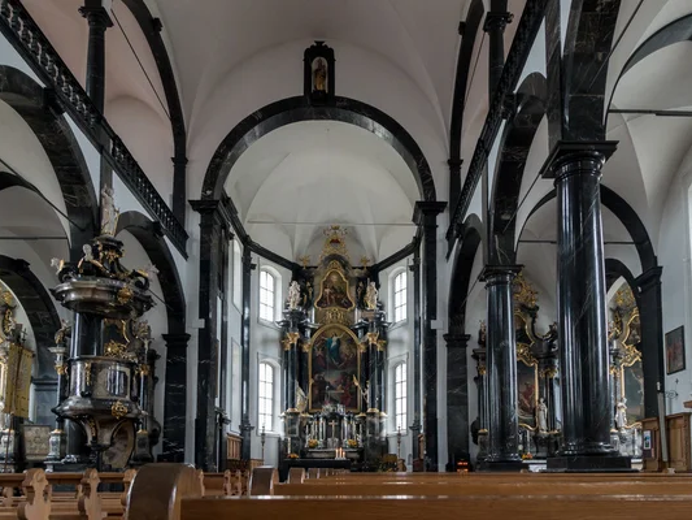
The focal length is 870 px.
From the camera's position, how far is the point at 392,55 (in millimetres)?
18595

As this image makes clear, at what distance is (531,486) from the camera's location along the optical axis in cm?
225

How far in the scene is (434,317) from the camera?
17971mm

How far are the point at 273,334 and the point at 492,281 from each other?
1539 centimetres

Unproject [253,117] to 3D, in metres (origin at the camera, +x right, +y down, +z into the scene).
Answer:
(-1.97, -3.04, 18.63)

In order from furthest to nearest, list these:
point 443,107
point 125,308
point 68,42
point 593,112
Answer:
point 443,107
point 68,42
point 125,308
point 593,112

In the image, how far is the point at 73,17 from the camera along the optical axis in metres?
15.0

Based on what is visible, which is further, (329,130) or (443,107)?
(329,130)

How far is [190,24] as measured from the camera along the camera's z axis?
1718 cm

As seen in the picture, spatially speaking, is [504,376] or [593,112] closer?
[593,112]

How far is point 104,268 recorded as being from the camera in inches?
430

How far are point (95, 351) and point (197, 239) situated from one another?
7.17 meters

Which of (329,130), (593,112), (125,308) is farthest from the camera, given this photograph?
(329,130)

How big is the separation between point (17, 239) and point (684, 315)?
1313 centimetres

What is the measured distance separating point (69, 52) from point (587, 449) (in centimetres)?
1201

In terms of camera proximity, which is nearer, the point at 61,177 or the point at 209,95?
the point at 61,177

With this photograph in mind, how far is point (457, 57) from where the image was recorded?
1706cm

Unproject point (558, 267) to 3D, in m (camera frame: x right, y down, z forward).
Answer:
(1.92, 0.06, 7.80)

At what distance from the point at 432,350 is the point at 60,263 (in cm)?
925

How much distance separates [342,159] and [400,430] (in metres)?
8.09

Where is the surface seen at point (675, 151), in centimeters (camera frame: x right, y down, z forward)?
(553, -182, 1449)

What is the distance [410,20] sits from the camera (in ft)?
56.5

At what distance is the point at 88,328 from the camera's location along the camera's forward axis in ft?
37.1
